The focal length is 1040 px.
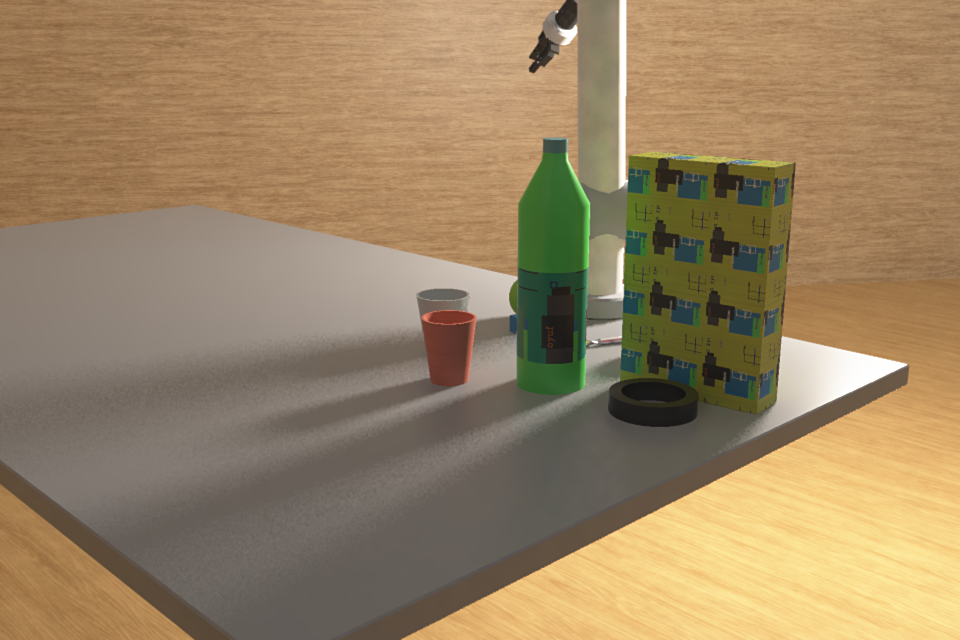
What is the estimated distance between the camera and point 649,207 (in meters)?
1.256

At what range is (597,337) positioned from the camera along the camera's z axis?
153.8 cm

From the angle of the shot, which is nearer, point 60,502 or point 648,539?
point 60,502

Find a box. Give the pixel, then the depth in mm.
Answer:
[707,274], 1226 mm

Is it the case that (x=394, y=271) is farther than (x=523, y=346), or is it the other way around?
(x=394, y=271)

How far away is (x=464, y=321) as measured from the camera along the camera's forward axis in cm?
135.0

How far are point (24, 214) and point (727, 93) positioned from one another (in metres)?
3.146

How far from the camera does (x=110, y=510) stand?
976 millimetres

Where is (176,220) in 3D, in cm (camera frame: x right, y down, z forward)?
(-73.2, -24.0, 250.7)

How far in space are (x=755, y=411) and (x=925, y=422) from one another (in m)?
2.349

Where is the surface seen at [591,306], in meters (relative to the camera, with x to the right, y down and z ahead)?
(0.174, -0.021, 1.623)

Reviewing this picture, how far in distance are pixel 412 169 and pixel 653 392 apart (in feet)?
11.404

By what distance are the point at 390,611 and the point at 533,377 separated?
0.529 metres

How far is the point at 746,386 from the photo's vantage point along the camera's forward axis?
4.015 ft

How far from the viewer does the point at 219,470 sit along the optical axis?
1.066m

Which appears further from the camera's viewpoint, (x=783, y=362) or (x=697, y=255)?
(x=783, y=362)

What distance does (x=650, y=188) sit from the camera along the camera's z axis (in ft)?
4.100

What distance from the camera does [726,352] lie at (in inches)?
48.47
